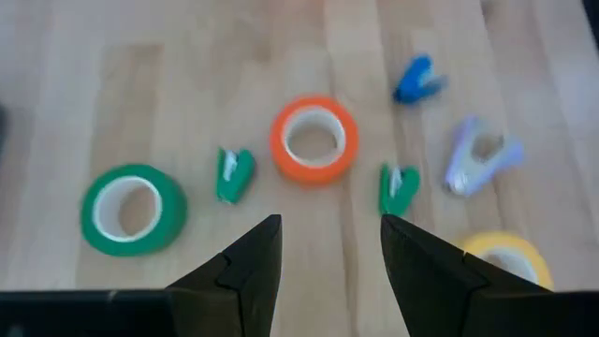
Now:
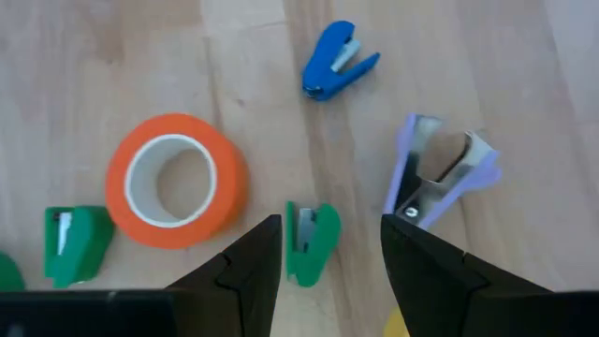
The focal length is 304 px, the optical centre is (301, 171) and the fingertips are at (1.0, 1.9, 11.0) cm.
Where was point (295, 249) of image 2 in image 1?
[389, 195]
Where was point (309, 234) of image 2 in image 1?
[398, 186]
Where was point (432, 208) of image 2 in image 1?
[478, 178]
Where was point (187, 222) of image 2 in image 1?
[323, 166]
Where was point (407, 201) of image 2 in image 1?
[461, 172]
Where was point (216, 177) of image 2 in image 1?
[345, 140]
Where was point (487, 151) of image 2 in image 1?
[514, 144]
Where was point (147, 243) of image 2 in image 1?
[296, 175]
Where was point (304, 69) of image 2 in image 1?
[399, 82]
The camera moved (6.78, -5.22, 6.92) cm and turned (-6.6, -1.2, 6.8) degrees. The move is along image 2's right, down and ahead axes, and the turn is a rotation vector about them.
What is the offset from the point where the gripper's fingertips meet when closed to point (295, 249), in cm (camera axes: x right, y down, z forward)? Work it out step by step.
Same point in image 1: (389, 195)
Lens distortion: small
Corrected for the turn = (389, 195) rotated by (6.6, 1.2, -6.8) degrees = (396, 149)
Parallax in x = 396 - 295 = 101 px
Pixels from centre = 396 - 301 = 95 px
Depth = (focal length × move right - pixels from centre × move ahead) / parallax = (304 × 6.78 - 95 × 6.92) / 101 = (2061.12 - 657.4) / 101 = 1403.72 / 101 = 13.9 cm
Right of the camera = (x - centre x) × depth / focal length = (295 - 301) × 13.9 / 304 = -0.3 cm
Down from the camera = (y - centre y) × depth / focal length = (249 - 171) × 13.9 / 304 = 3.6 cm
Offset = (right, down, depth) - fingertips = (-0.3, 3.6, 13.9) - (1.0, 1.9, 11.0) = (-1.3, 1.7, 2.9) cm
Between the fingers? no
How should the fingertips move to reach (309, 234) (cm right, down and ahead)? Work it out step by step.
Same point in image 1: (398, 186)
Lens distortion: small
Corrected for the turn = (398, 186) rotated by (6.6, 1.2, -6.8) degrees = (404, 139)
Parallax in x = 404 - 309 = 95 px
Pixels from centre = 404 - 301 = 103 px
Depth = (focal length × move right - pixels from centre × move ahead) / parallax = (304 × 6.78 - 103 × 6.92) / 95 = (2061.12 - 712.76) / 95 = 1348.36 / 95 = 14.2 cm
Right of the camera = (x - centre x) × depth / focal length = (309 - 301) × 14.2 / 304 = 0.4 cm
Down from the camera = (y - centre y) × depth / focal length = (234 - 171) × 14.2 / 304 = 2.9 cm
Offset = (right, down, depth) - fingertips = (0.4, 2.9, 14.2) - (1.0, 1.9, 11.0) = (-0.6, 1.0, 3.2) cm
Between the fingers? no
